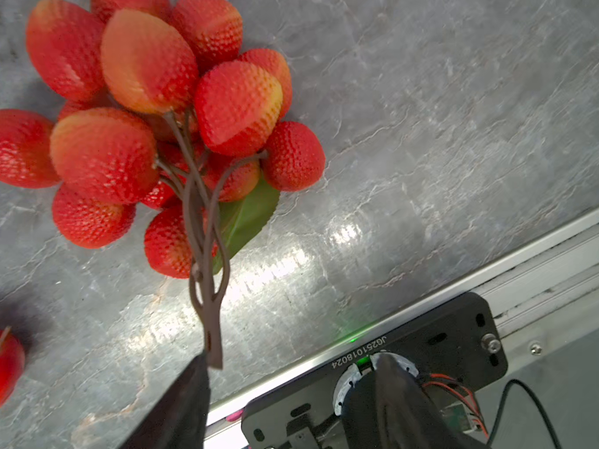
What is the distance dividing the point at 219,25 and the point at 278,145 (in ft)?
0.198

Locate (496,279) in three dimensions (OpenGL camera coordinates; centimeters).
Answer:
(14.6, -3.7, -22.5)

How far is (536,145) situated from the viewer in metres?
0.205

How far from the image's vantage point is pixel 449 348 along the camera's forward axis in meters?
0.226

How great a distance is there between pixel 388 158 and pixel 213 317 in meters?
0.143

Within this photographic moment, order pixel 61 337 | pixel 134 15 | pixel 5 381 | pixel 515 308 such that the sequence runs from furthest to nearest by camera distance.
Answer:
pixel 515 308
pixel 61 337
pixel 5 381
pixel 134 15

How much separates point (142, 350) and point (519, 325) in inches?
10.96

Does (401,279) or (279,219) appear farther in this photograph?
(401,279)

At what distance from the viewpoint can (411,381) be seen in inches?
7.95

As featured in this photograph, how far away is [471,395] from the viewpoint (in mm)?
236

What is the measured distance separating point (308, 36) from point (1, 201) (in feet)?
0.679

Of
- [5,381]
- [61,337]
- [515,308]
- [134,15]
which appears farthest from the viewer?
[515,308]

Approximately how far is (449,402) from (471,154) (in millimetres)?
173

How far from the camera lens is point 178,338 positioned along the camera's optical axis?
205 mm

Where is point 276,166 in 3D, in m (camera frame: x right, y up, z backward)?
(-0.012, 0.028, -0.151)

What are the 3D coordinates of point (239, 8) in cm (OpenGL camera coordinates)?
(-3.5, 11.9, -16.4)

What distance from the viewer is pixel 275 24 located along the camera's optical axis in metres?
0.168

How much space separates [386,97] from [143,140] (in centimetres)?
14.5

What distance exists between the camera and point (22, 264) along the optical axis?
0.182 m

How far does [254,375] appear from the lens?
8.62 inches

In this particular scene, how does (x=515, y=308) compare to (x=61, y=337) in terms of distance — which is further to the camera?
(x=515, y=308)

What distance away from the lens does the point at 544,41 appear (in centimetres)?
18.9
